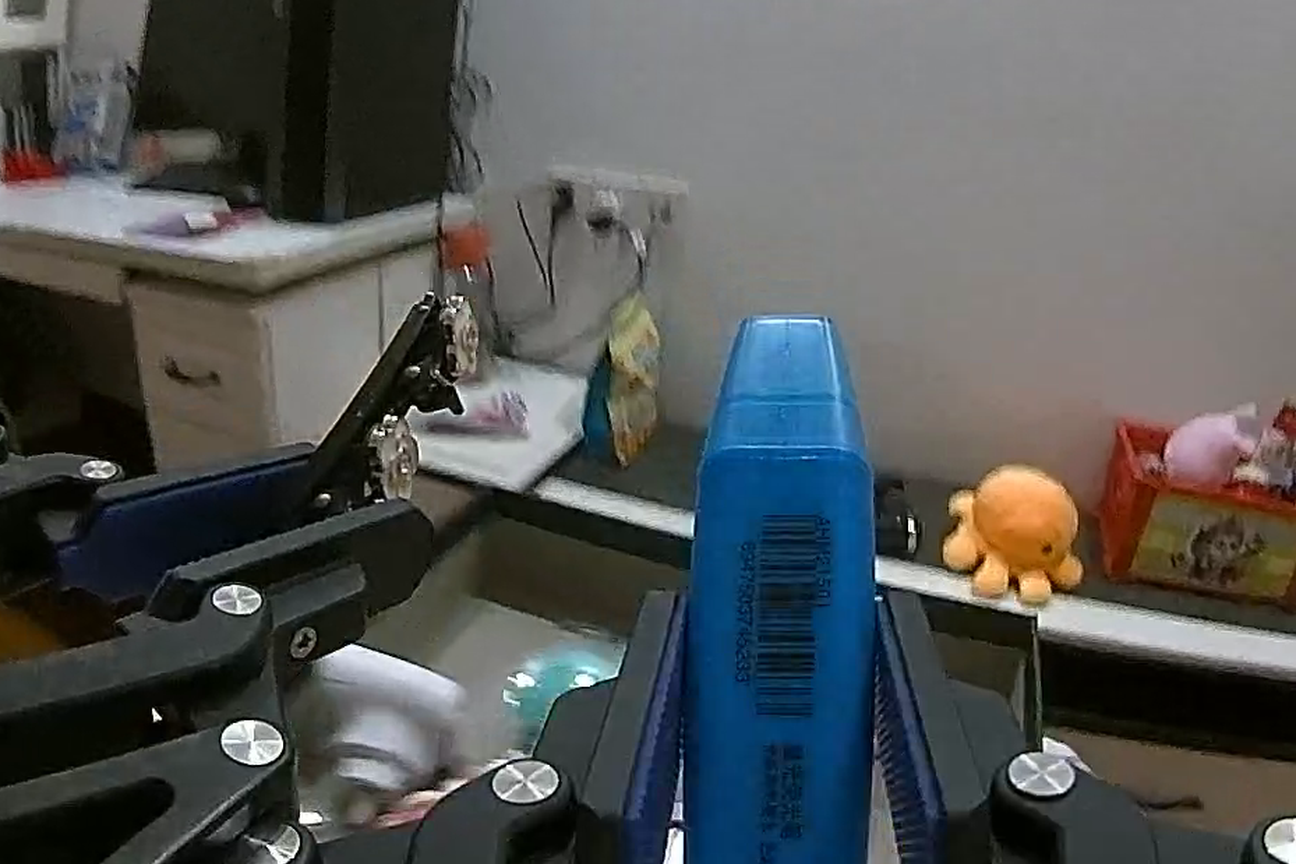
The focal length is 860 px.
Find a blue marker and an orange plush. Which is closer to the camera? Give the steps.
Blue marker: pixel (779, 711), depth ≈ 10.1 cm
Orange plush: pixel (1019, 521), depth ≈ 104.6 cm
Depths: 10.1 < 104.6
Closer to the camera: blue marker
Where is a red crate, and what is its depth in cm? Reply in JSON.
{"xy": [1212, 540], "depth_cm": 107.2}
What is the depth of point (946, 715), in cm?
8.6
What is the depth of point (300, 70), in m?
1.02
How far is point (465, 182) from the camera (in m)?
1.37
